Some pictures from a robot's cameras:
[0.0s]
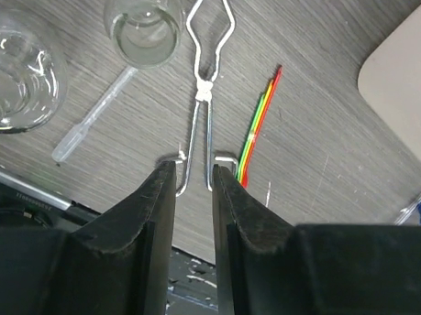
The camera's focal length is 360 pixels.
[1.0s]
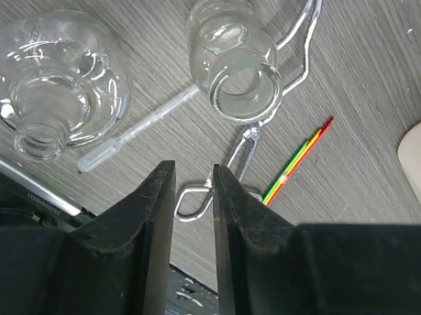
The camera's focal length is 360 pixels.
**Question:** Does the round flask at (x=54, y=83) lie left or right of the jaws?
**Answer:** left

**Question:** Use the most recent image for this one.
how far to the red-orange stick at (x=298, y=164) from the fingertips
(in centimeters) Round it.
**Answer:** 17

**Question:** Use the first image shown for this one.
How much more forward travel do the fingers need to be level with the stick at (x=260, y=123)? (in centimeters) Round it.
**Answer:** 12

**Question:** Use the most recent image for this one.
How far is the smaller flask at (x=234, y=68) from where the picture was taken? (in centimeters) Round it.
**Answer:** 16

